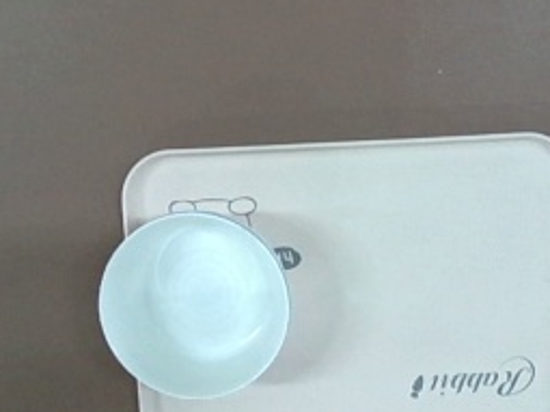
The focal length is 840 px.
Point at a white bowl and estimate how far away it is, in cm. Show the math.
Position in the image: (193, 287)
Edge pixels: (98, 306), (287, 306)
Size in the image = 287 - 98 = 189 px
Physical size: about 11.9 cm
Depth = focal length * physical size / size in the image = 840 * 11.9 / 189 = 52.9 cm
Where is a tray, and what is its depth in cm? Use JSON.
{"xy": [428, 253], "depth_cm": 57.3}
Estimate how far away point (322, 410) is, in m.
0.587
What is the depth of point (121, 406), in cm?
59.1
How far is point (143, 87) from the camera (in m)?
0.562
